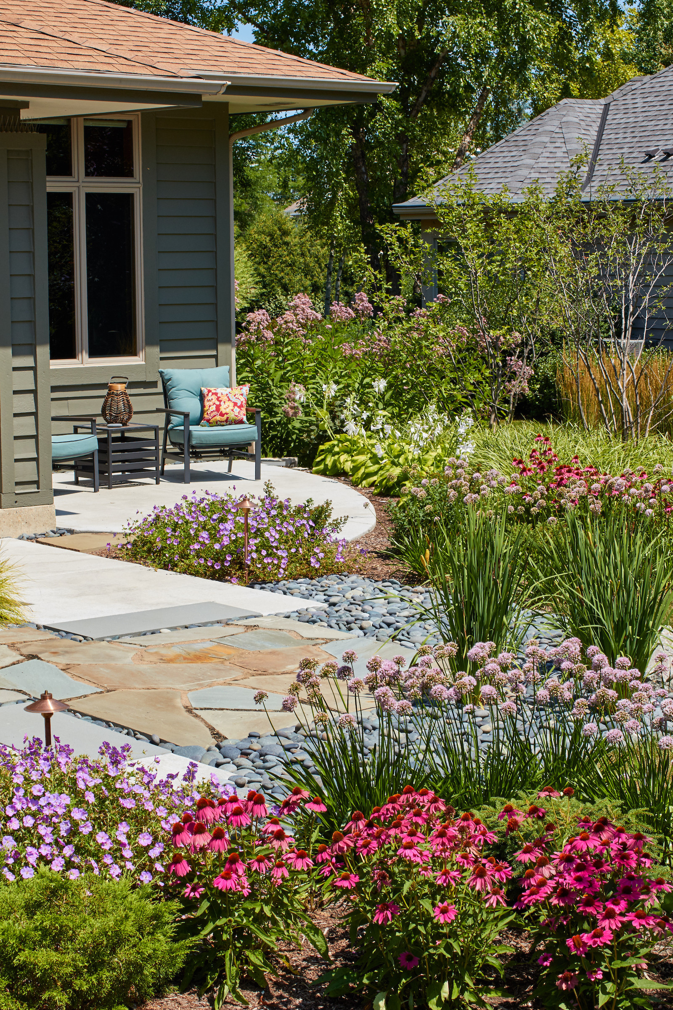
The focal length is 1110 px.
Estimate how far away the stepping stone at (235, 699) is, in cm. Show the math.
Endpoints: (188, 695), (282, 699)
Physical size ≈ 38.2 cm
Size in the image = √((282 − 188)² + (699 − 695)²) = 94 px
Depth = focal length × physical size ÷ size in the image = 1110 × 38.2 ÷ 94 = 451.1 cm
